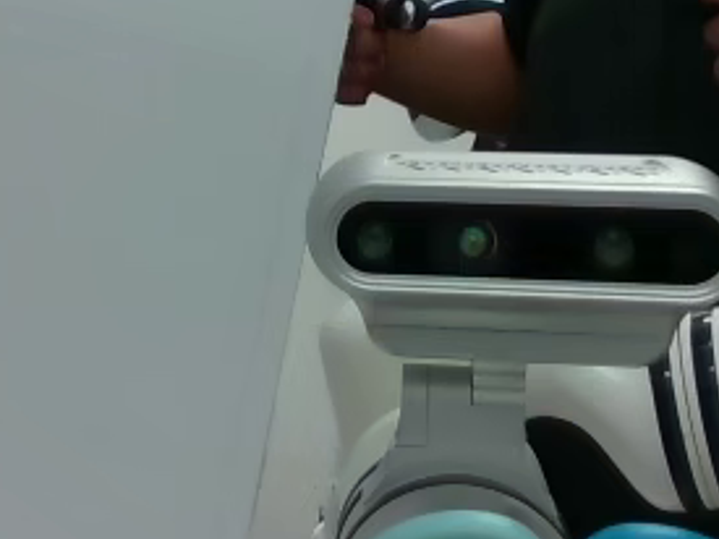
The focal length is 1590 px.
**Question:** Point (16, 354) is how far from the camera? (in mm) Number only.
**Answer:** 771

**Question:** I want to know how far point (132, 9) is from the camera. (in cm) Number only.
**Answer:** 76.6

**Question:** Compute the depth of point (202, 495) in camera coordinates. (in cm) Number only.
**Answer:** 79.2

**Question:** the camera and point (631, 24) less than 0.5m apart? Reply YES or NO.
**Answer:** NO.

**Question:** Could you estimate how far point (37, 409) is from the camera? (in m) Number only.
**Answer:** 0.775

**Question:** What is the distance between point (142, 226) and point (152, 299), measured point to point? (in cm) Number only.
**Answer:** 3.7

